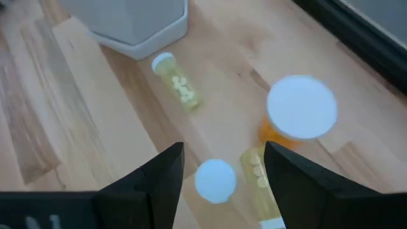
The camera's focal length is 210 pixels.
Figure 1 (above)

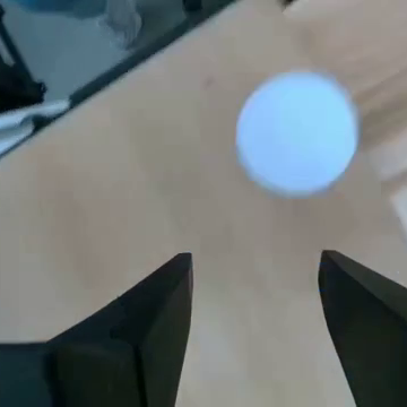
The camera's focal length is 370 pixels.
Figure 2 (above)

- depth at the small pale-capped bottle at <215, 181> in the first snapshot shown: 129 millimetres.
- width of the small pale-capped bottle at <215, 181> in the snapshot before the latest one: 27 millimetres.
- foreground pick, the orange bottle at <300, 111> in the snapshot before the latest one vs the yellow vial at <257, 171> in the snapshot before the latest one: The orange bottle.
